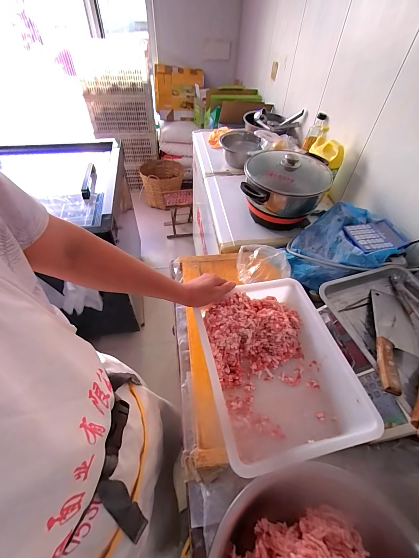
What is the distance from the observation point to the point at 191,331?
70.4 centimetres

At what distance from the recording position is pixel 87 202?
1.157 metres

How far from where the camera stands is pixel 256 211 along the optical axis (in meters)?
0.956

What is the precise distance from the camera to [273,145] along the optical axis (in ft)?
4.302

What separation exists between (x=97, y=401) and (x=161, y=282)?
0.870 ft

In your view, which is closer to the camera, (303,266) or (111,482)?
(111,482)

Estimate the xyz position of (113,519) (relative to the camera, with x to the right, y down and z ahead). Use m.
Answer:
(-0.124, 0.311, 0.344)

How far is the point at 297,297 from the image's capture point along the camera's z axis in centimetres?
68.4

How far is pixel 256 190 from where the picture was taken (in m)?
0.837

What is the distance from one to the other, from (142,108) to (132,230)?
34.98 inches

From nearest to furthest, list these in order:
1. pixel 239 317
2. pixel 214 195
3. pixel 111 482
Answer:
1. pixel 111 482
2. pixel 239 317
3. pixel 214 195

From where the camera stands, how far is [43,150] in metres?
1.410

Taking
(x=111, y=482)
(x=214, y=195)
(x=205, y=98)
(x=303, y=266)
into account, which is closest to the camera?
(x=111, y=482)

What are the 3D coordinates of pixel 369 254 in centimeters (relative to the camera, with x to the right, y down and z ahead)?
(44.7, -6.8, 74.4)

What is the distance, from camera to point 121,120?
2017mm

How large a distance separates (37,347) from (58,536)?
18.2 cm

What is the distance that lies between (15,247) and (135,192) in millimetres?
2400

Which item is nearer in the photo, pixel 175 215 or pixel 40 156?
pixel 40 156

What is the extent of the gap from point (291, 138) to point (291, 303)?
103.6cm

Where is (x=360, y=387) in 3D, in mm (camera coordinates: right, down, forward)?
(295, 213, 522)

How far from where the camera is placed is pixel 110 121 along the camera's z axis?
79.29 inches

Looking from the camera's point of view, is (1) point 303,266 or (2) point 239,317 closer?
(2) point 239,317

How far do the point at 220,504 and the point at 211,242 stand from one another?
1.771 m
